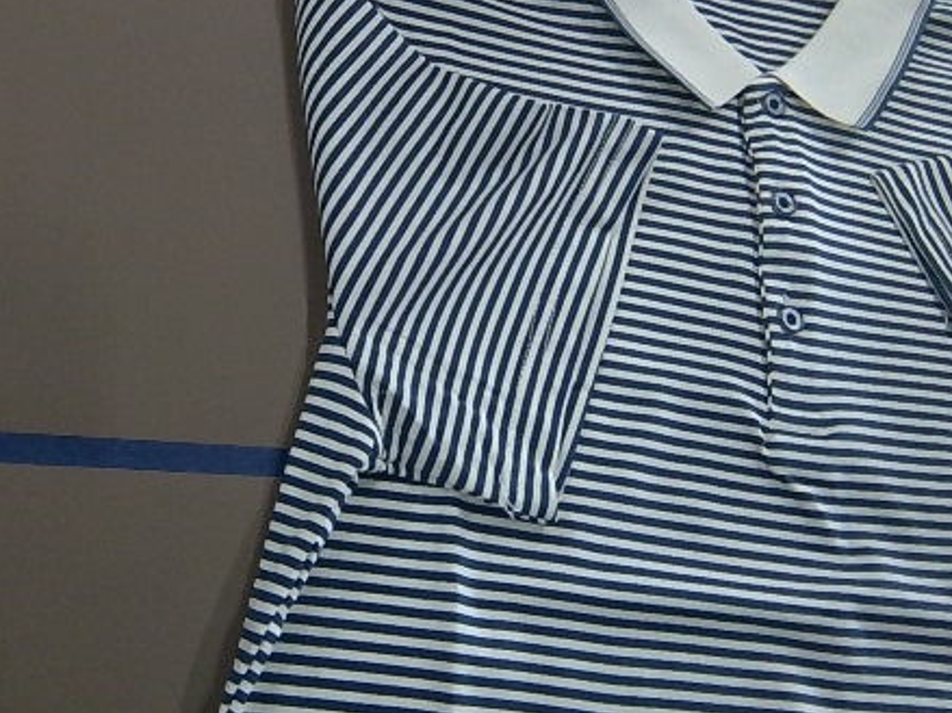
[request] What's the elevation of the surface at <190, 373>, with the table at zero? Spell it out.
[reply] Zero centimetres.
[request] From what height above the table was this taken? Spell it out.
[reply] Thirty-five centimetres.
